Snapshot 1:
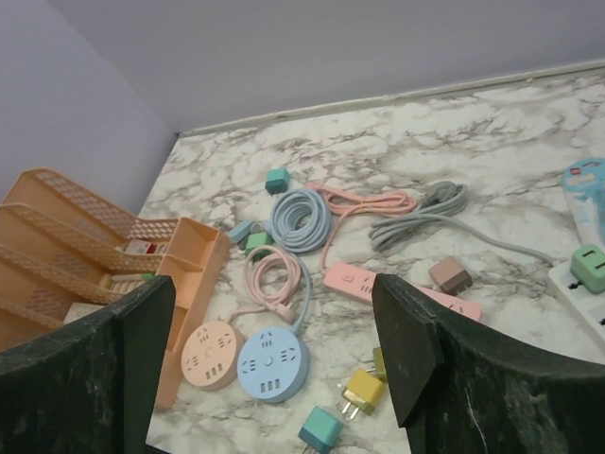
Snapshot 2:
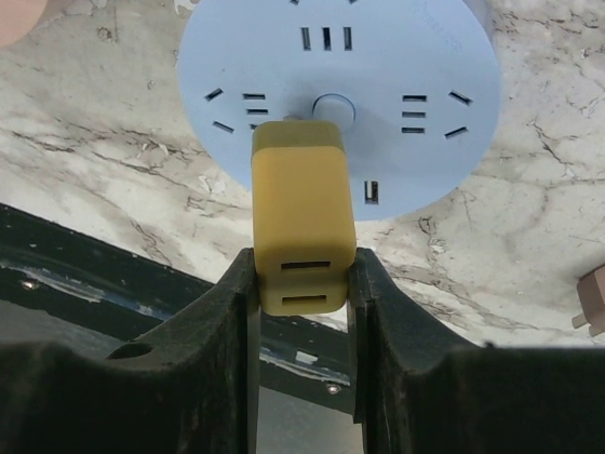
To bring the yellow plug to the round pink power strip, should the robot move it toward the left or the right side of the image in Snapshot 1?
left
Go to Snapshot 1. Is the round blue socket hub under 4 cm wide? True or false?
false
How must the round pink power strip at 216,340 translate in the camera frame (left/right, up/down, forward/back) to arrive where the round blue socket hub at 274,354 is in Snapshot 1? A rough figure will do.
10 cm to the right, 0 cm down and 6 cm back
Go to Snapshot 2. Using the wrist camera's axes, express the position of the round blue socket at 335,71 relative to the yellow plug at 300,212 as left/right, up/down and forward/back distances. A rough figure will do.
1 cm to the right, 4 cm up and 3 cm forward
